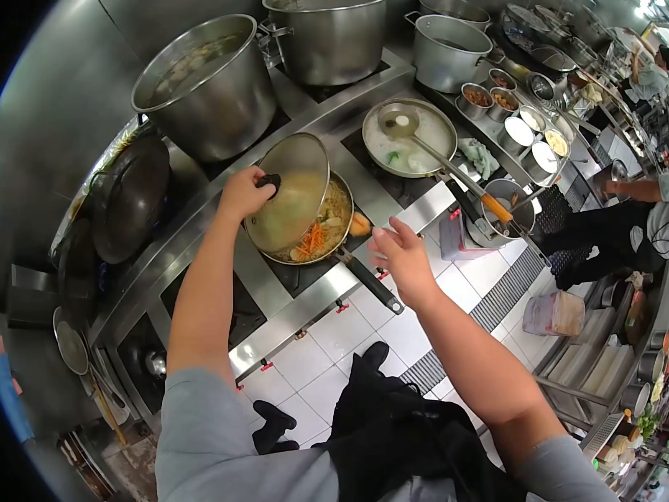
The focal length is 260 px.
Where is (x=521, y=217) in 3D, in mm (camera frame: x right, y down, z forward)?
(812, -147, 900)

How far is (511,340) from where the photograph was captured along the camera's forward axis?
1299mm

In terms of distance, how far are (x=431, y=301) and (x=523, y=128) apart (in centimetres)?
73.2

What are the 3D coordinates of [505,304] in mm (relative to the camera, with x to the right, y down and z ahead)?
(1069, 350, 1343)

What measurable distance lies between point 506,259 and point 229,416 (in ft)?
5.498

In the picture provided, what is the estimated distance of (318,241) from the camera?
26.37 inches

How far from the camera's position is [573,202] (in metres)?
1.363

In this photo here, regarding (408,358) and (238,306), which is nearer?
(238,306)

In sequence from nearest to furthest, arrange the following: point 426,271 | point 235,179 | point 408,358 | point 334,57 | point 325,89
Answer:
point 426,271 → point 235,179 → point 334,57 → point 325,89 → point 408,358

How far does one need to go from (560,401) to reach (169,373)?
177.5 centimetres

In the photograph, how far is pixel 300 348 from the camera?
1.366 metres

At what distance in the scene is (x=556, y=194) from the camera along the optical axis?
1394mm

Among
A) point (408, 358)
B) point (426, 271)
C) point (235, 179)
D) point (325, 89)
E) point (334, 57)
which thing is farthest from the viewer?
point (408, 358)

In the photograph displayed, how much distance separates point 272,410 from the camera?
127.1 cm

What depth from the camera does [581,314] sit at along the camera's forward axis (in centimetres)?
93.0

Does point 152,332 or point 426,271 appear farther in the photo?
point 152,332

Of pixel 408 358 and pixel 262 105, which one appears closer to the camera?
pixel 262 105

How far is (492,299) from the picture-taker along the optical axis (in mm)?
1368

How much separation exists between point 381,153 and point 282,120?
31.8cm

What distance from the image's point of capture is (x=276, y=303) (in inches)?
28.51

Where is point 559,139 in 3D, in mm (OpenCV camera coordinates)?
(765, -393, 572)

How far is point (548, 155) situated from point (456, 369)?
78.4 cm

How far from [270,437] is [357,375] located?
0.779 metres
